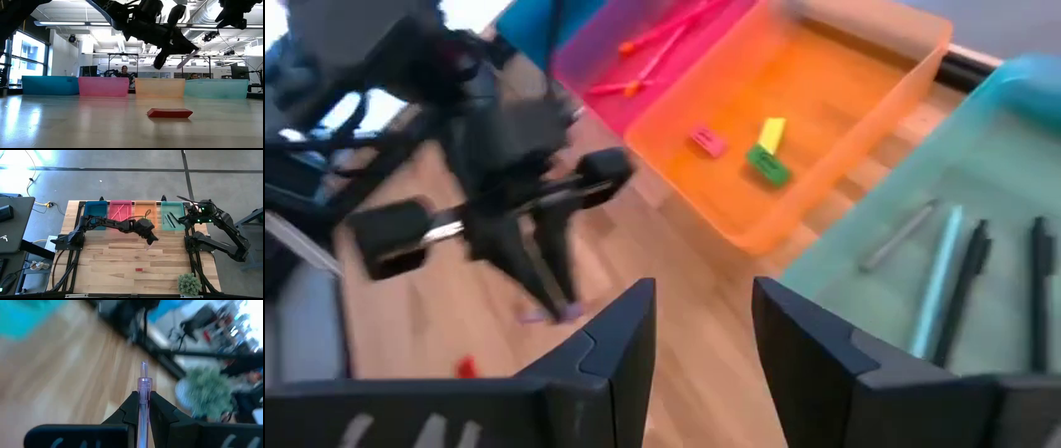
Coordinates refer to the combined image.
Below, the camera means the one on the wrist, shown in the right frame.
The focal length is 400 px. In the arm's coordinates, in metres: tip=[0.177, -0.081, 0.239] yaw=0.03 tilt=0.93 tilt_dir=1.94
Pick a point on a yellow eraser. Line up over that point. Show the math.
Yellow eraser: pixel (771, 132)
Going straight down, the gripper lands at: (816, 390)
Error right in the image ~ -0.003 m
Error up in the image ~ 0.250 m
Image right, in the arm's axes = (cos(yaw), sin(yaw)) = (cos(0.03), sin(0.03)) = (1.000, 0.030)
Image up, in the arm's axes = (-sin(yaw), cos(yaw)) = (-0.030, 1.000)
Move = error right * image right + error up * image up = -0.003 * (1.000, 0.030) + 0.250 * (-0.030, 1.000) = (-0.010, 0.250) m
New position = tip + move = (0.177, -0.081) + (-0.010, 0.250) = (0.167, 0.169) m
Length of the move = sqrt((-0.010)**2 + 0.250**2) = 0.250 m
Lined up before moving (within 0.02 m)? 0.250 >= 0.02, so no
